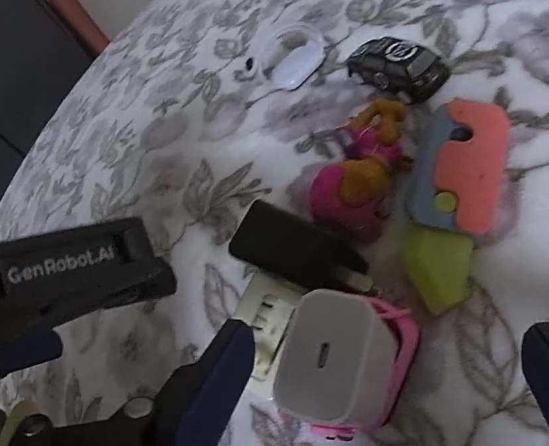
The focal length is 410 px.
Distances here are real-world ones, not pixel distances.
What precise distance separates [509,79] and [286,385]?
19.9cm

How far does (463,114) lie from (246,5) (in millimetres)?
340

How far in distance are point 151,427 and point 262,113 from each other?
9.89 inches

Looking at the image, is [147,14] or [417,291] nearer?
[417,291]

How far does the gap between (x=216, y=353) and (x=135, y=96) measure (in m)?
0.423

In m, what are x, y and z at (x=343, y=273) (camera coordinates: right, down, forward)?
(0.028, 0.021, 0.164)

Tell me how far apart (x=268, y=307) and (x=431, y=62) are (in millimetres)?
159

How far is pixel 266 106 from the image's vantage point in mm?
296

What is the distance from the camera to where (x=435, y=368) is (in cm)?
15.2

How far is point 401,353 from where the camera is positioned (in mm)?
149

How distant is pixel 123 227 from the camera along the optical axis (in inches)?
4.70

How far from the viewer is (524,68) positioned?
19.2 cm

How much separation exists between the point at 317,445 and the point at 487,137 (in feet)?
0.529

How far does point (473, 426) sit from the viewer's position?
13.2 cm

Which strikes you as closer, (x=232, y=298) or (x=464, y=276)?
(x=464, y=276)

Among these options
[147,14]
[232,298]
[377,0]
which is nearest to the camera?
[232,298]

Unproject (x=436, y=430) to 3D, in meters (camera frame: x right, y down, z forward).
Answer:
(0.060, 0.084, 0.140)

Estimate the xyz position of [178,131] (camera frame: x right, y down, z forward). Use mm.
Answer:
(-87, -78, 349)

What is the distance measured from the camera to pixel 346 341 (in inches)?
4.71

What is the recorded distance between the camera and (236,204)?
0.258 m

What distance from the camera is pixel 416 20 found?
0.256m

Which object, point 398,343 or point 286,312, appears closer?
point 398,343

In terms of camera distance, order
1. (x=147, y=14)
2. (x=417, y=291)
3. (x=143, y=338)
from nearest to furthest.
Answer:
(x=417, y=291), (x=143, y=338), (x=147, y=14)
